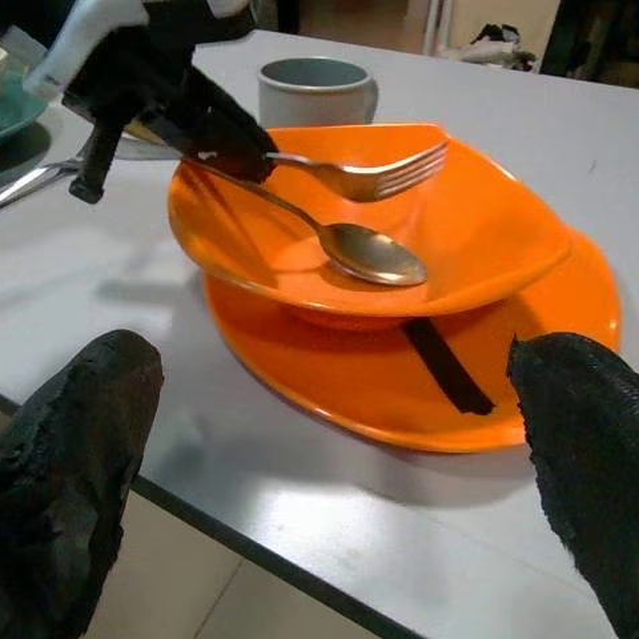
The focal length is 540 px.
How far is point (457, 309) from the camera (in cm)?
19.9
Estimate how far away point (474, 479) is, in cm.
20.8
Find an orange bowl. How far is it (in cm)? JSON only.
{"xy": [487, 232], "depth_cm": 27.5}
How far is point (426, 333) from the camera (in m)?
0.26
